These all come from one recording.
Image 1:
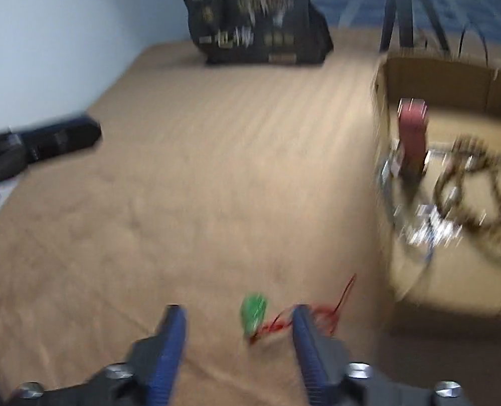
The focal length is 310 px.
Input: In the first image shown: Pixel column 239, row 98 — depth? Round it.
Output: 40 centimetres.
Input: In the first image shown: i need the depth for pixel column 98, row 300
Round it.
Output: 24 centimetres.
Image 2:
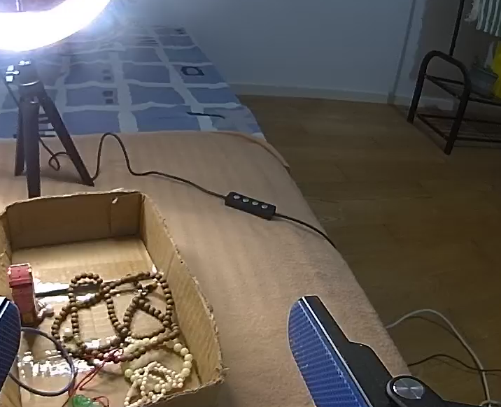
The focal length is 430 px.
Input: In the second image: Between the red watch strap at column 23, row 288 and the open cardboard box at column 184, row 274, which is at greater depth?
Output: The open cardboard box.
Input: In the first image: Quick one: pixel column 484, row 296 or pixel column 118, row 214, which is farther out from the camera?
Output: Pixel column 118, row 214.
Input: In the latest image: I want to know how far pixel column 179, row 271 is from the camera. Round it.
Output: 40 centimetres.
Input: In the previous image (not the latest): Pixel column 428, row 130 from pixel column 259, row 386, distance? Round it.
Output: 27 centimetres.
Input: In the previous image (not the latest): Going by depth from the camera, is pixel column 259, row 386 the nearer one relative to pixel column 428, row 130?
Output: Yep.
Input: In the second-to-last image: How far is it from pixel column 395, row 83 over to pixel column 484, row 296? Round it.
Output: 23 centimetres.
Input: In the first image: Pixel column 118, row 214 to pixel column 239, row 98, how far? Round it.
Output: 22 centimetres.
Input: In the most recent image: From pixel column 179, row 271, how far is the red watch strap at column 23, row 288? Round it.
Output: 14 centimetres.
